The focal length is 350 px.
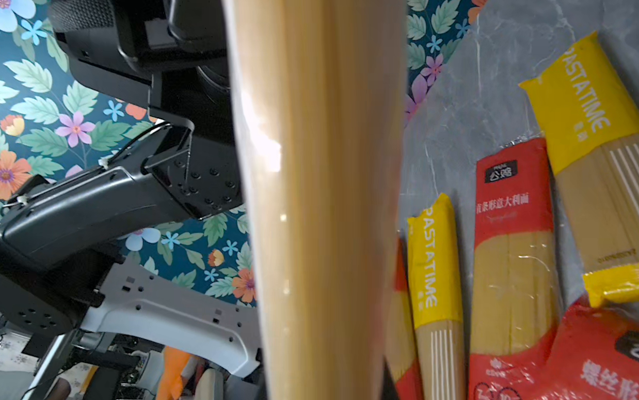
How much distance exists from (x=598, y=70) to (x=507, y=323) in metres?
0.262

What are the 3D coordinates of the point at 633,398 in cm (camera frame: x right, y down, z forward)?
(18.9, 11.0, 22.4)

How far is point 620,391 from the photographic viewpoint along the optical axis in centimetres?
23.1

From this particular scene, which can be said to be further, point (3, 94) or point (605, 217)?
point (3, 94)

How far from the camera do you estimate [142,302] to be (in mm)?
399

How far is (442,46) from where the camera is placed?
0.708 m

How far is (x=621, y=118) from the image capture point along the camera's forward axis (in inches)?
12.59

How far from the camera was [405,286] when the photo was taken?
1.565 feet

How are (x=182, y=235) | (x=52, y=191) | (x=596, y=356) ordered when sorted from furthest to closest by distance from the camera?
1. (x=182, y=235)
2. (x=52, y=191)
3. (x=596, y=356)

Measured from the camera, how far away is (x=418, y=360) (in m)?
0.403

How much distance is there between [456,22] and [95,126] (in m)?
0.731

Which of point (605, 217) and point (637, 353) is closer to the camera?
point (637, 353)

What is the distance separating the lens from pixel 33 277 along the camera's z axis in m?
0.335

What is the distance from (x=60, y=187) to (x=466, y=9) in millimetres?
749

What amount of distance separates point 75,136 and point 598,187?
0.761m

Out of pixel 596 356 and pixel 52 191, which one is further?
pixel 52 191

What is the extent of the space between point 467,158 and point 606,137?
19.0 centimetres

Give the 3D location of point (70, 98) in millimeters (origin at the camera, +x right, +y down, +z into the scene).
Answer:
(-435, -167, 588)

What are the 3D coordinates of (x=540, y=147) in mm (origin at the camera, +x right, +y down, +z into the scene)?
(248, -57, 388)

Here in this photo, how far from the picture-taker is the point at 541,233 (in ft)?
1.154

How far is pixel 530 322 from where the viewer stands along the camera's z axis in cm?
32.5

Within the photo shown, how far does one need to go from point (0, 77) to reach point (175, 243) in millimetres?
406

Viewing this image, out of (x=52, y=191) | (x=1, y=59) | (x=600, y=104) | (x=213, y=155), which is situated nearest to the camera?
(x=213, y=155)
